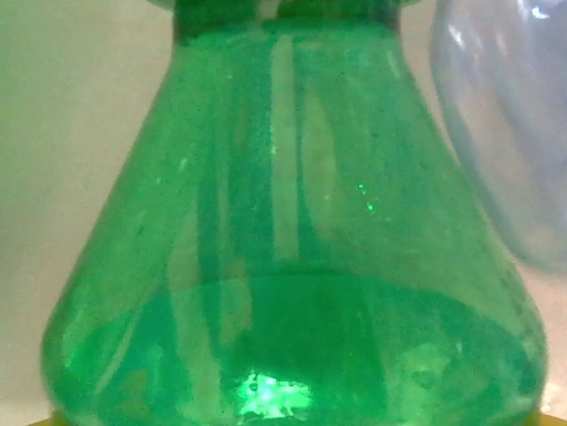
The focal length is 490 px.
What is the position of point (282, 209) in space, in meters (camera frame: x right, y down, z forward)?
(0.000, 0.000, 0.070)

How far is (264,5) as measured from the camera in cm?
7.7

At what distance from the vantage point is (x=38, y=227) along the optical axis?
0.092 m

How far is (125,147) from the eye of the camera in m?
0.090

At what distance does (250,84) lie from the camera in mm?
80

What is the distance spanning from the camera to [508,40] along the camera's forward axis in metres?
0.087

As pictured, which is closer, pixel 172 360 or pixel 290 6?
pixel 172 360

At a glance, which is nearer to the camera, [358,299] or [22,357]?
[358,299]

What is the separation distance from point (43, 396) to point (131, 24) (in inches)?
3.01

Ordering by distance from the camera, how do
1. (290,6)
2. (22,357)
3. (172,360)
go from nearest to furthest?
1. (172,360)
2. (290,6)
3. (22,357)

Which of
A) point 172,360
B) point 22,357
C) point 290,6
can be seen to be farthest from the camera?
point 22,357

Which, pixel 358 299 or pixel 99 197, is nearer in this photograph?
pixel 358 299

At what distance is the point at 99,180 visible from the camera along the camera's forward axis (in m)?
0.091

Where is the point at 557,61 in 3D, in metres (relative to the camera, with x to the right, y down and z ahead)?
(0.049, -0.027, 0.088)

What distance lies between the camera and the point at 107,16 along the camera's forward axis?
0.279 feet

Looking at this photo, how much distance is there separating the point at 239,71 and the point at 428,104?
3.5cm

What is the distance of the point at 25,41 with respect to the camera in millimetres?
86

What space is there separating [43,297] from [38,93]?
1.53 inches

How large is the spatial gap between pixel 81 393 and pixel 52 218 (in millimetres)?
43

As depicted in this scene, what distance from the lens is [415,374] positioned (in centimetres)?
5.7

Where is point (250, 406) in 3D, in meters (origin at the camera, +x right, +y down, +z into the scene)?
(-0.004, 0.021, 0.052)

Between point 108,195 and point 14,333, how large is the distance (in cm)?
3.6
